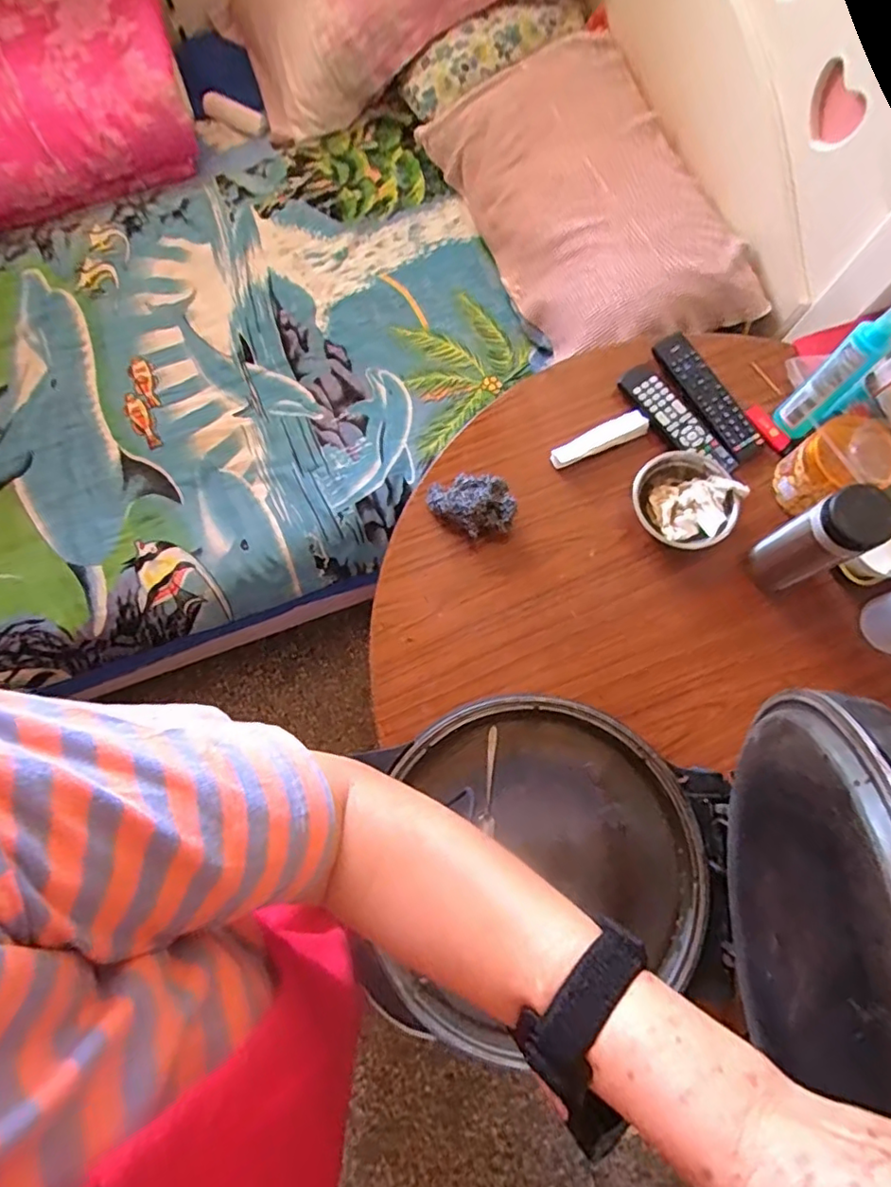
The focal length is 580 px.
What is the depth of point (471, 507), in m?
0.710
